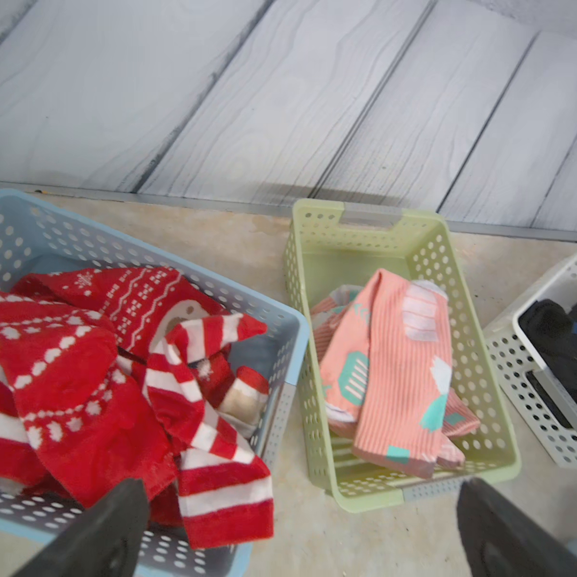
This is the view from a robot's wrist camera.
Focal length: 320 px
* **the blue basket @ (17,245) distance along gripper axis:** 232 millimetres.
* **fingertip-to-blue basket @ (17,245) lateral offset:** 258 millimetres to the left.
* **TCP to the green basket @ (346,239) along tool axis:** 352 millimetres.
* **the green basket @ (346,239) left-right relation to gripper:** Right.
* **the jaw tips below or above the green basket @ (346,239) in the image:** Below.
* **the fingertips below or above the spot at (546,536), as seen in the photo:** Above.
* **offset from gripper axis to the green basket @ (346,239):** 72 millimetres to the right / 31 millimetres down.
